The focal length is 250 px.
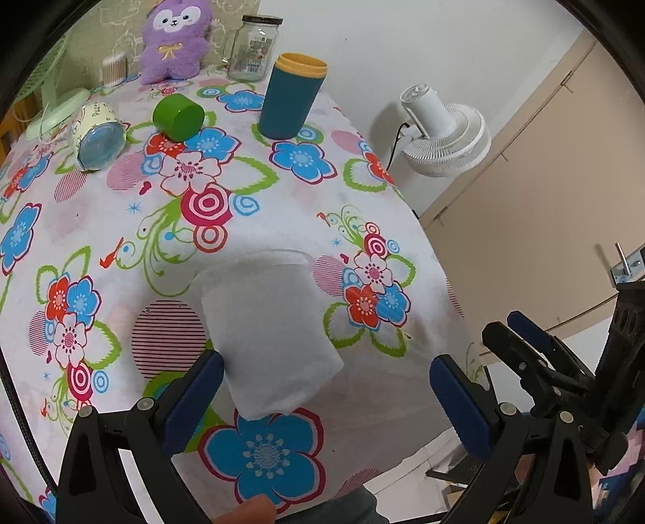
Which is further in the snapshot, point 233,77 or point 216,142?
point 233,77

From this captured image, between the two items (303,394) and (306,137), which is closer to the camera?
(303,394)

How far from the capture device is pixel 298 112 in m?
0.239

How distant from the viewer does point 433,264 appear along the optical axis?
0.262 metres

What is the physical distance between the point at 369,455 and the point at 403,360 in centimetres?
8.4

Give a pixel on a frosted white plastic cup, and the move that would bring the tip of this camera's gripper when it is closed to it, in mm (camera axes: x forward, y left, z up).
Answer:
[268, 331], offset (6, 32, 7)

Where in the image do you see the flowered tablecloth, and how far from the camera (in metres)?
(282, 202), 0.225 metres

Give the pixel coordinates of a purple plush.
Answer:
(175, 40)

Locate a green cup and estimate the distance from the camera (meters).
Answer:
(177, 118), 0.186 meters

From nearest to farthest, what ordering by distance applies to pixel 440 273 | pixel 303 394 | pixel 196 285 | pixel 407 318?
pixel 303 394 < pixel 196 285 < pixel 407 318 < pixel 440 273

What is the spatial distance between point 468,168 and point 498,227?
511mm

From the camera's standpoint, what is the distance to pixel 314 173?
10.18 inches

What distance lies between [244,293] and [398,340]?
133 mm

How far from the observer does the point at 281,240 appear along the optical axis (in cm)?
20.6

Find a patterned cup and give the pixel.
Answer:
(97, 135)

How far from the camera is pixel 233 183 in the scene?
0.707 ft

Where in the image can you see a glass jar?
(252,48)

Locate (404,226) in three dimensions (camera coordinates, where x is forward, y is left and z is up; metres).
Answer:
(0.271, -0.091, 0.064)

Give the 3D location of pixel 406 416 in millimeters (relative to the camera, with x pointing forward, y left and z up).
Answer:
(174, -67, -111)

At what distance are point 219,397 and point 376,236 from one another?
203 mm

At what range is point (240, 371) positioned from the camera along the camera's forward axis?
124 mm

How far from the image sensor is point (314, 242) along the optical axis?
217mm

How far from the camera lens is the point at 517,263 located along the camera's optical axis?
2.567ft
